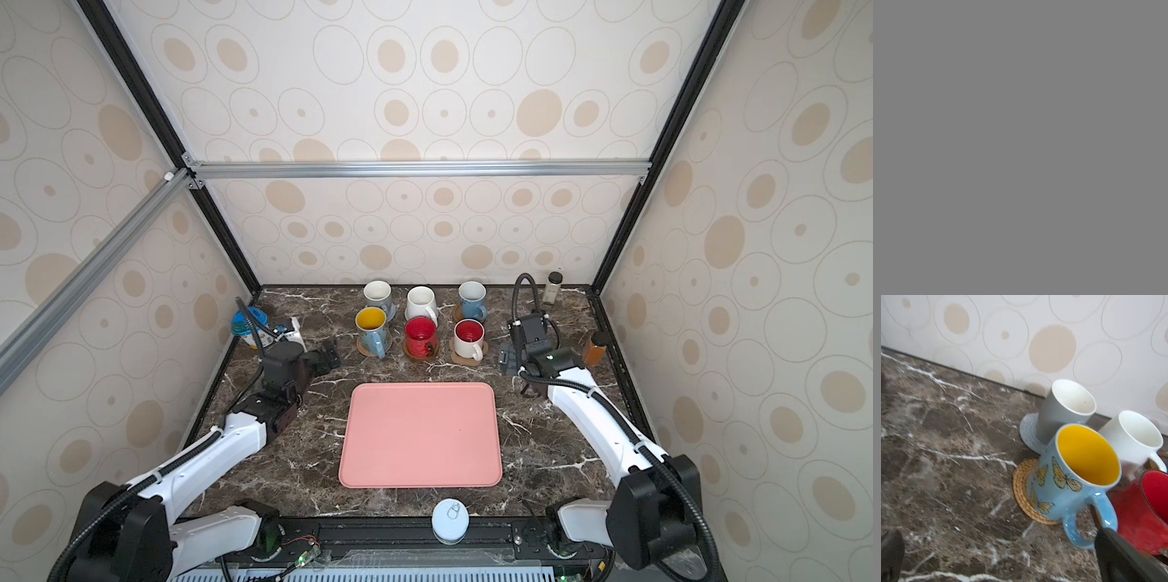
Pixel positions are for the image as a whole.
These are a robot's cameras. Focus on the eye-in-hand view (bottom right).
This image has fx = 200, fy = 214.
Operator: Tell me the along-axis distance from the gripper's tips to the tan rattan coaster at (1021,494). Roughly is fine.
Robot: 17 cm
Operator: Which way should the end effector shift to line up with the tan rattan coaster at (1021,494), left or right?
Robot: Right
